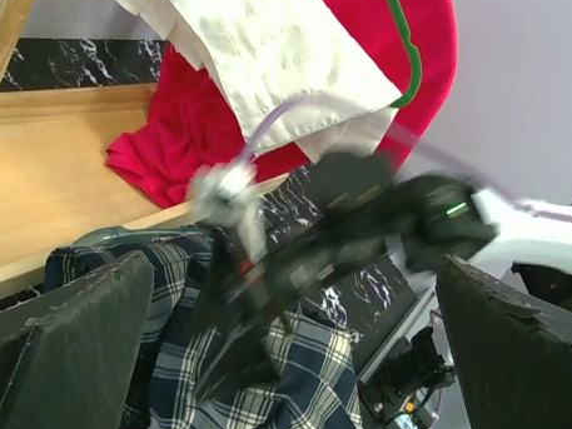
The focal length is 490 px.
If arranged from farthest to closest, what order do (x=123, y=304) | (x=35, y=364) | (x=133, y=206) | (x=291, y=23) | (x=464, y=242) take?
(x=133, y=206) → (x=291, y=23) → (x=464, y=242) → (x=123, y=304) → (x=35, y=364)

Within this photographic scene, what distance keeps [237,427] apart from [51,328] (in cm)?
43.6

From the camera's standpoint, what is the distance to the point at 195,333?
493 millimetres

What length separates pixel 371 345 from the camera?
34.04 inches

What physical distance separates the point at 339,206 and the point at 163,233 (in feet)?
1.033

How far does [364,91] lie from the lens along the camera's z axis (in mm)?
581

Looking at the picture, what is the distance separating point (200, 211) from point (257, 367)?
0.431 ft

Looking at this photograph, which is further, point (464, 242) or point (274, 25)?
point (274, 25)

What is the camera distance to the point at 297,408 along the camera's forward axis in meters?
0.498

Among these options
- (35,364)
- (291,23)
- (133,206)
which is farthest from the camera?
(133,206)

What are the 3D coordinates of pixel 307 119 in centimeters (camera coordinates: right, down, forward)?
(2.7, -11.9, 60.9)

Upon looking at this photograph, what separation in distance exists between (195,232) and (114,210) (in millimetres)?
136

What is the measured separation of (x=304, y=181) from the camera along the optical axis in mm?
1025

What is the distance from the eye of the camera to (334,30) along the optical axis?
0.573 m

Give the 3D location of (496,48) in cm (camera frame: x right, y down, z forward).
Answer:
(38.5, -30.5, 87.1)

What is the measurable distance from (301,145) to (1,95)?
391 millimetres

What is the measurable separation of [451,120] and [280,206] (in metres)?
0.380

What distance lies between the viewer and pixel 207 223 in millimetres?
395

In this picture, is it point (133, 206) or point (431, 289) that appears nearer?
point (133, 206)

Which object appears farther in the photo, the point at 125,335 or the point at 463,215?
the point at 463,215

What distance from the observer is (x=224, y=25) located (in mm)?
576

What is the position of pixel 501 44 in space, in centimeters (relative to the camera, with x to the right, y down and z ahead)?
(39.1, -31.0, 86.4)

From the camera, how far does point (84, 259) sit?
439 millimetres
